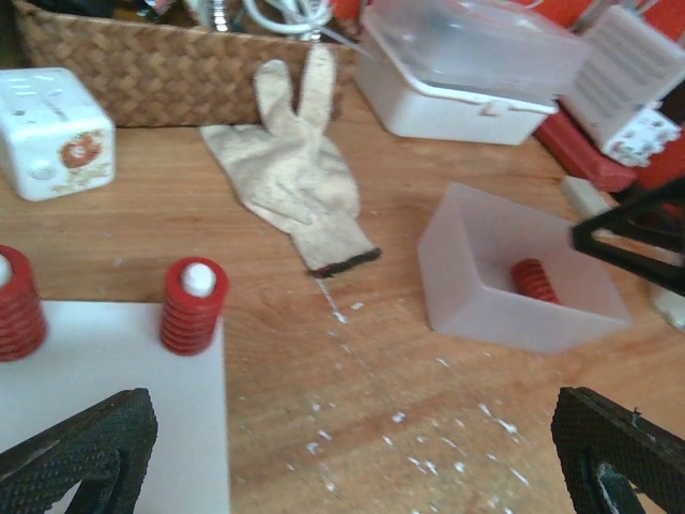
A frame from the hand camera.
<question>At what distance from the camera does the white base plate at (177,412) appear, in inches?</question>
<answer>I'd say 8.2 in.</answer>
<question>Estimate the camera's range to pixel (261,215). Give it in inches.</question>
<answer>12.9 in, roughly.</answer>
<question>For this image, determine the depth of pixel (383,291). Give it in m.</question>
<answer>Depth: 0.335 m.</answer>
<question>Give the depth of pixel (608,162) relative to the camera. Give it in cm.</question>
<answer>It's 60.8 cm away.</answer>
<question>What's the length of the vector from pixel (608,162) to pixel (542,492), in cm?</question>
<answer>Estimated: 51.3 cm.</answer>
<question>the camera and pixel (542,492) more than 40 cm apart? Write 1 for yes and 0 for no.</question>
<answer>0</answer>
